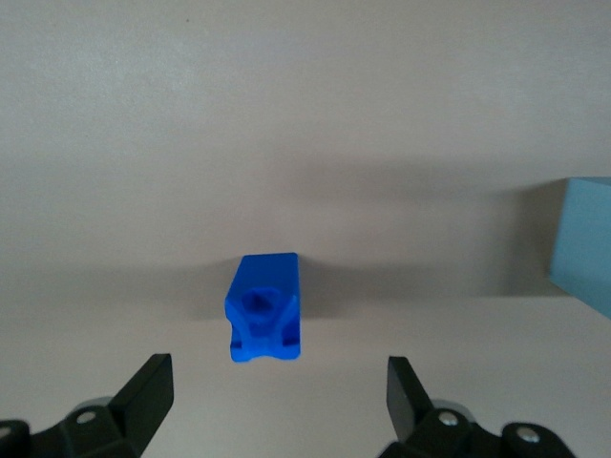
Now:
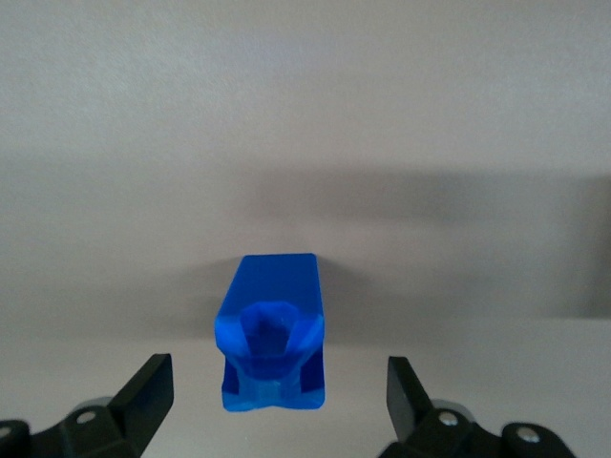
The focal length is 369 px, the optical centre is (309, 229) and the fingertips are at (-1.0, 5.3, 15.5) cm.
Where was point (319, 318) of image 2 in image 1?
[293, 297]
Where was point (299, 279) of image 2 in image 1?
[283, 271]
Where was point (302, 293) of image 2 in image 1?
[285, 281]
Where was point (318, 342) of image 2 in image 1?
[294, 313]
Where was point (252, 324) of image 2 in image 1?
[250, 303]
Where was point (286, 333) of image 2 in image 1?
[273, 308]
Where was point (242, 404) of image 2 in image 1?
[245, 355]
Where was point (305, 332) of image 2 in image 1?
[285, 307]
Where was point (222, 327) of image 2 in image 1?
[230, 304]
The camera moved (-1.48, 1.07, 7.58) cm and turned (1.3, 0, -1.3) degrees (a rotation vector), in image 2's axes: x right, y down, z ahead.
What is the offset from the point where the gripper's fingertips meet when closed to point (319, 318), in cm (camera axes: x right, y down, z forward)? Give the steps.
Match in image 1: (293, 297)
Lens distortion: small
With the camera's turn undone = (293, 297) rotated by (-1.3, 0, 1.3) degrees = (291, 305)
Parallax in x = 291 - 319 = -28 px
Pixels from centre = 291 - 309 = -18 px
Depth = (focal length × move right - pixels from centre × move ahead) / parallax = (369 × (-1.48) - (-18) × 7.58) / (-28) = (-546.12 - (-136.44)) / (-28) = -409.68 / (-28) = 14.6 cm
Right of the camera = (x - centre x) × depth / focal length = (319 - 309) × 14.6 / 369 = 0.4 cm
Down from the camera = (y - centre y) × depth / focal length = (318 - 229) × 14.6 / 369 = 3.5 cm
Offset = (right, down, depth) - fingertips = (0.4, 3.5, 14.6) - (-1.0, 5.3, 15.5) = (1.4, -1.8, -0.9) cm
Between the fingers? no
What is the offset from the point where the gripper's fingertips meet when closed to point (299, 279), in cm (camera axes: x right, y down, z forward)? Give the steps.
Match in image 1: (283, 271)
Lens distortion: small
With the camera's turn undone = (283, 271) rotated by (-1.3, 0, 1.3) degrees = (282, 279)
Parallax in x = 282 - 299 = -17 px
Pixels from centre = 282 - 309 = -27 px
Depth = (focal length × move right - pixels from centre × move ahead) / parallax = (369 × (-1.48) - (-27) × 7.58) / (-17) = (-546.12 - (-204.66)) / (-17) = -341.46 / (-17) = 20.1 cm
Right of the camera = (x - centre x) × depth / focal length = (299 - 309) × 20.1 / 369 = -0.5 cm
Down from the camera = (y - centre y) × depth / focal length = (279 - 229) × 20.1 / 369 = 2.7 cm
Offset = (right, down, depth) - fingertips = (-0.5, 2.7, 20.1) - (-1.0, 5.3, 15.5) = (0.5, -2.6, 4.6) cm
Between the fingers? no
